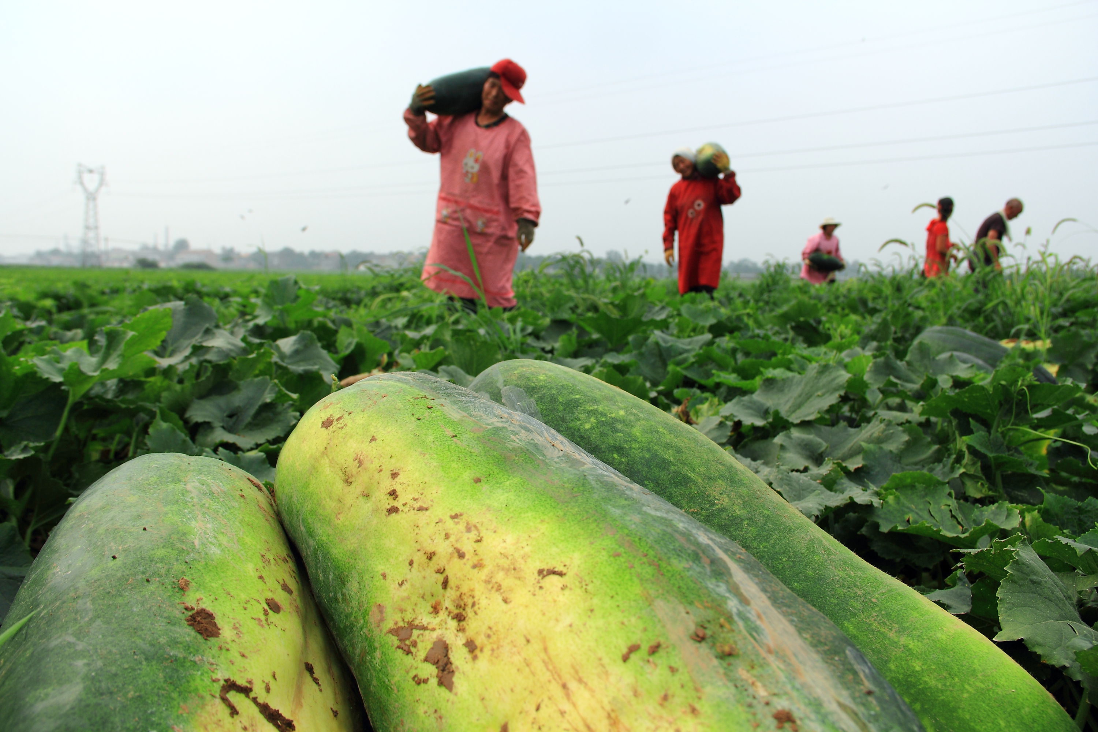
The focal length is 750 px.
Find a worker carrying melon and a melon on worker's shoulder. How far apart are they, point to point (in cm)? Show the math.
Worker carrying melon: at (477, 181), depth ~ 449.6 cm
Melon on worker's shoulder: at (459, 91), depth ~ 444.5 cm
Gap in the image plane ~ 53.2 cm
Depth gap = 449.6 - 444.5 = 5.1 cm
Straight-line distance = sqrt(gap in the image plane**2 + depth gap**2) = sqrt(53.2**2 + 5.1**2) = 53.4 cm
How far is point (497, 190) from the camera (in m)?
4.511
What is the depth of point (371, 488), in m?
1.370
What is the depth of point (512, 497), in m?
1.305
